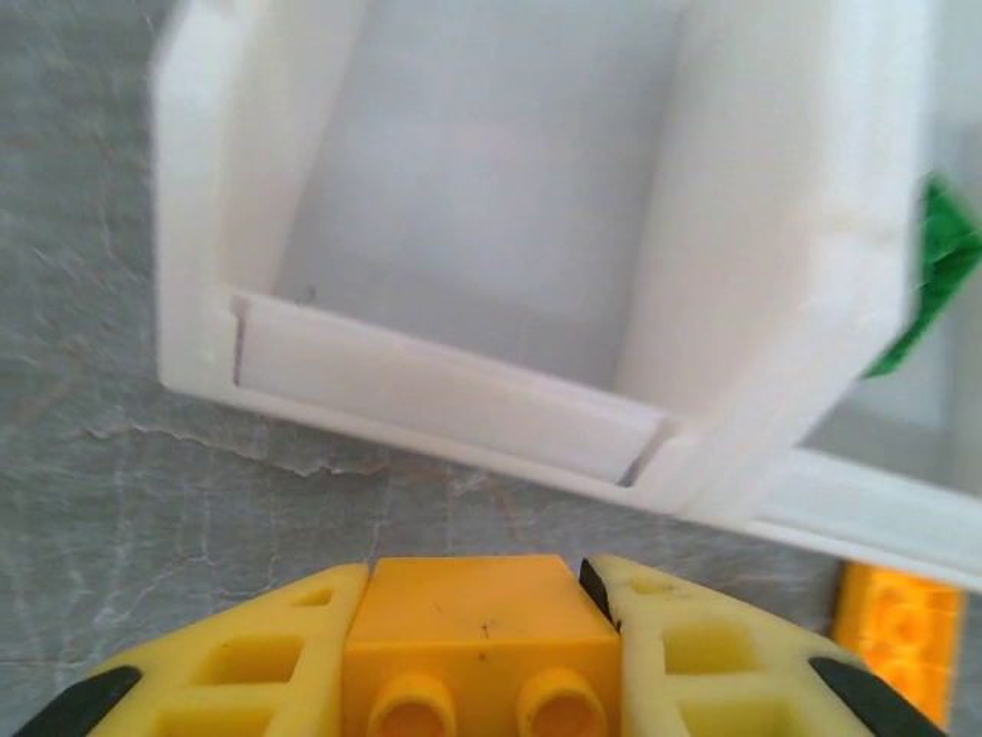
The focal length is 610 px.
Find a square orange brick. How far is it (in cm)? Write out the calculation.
Location: (465, 645)
Edges: (346, 646), (619, 646)
Size in the image = 619 - 346 = 273 px
Actual size: about 3.0 cm
Depth = focal length * actual size / size in the image = 610 * 3.0 / 273 = 6.7 cm
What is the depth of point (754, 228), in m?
0.128
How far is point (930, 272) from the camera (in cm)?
18.6
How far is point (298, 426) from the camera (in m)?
0.157
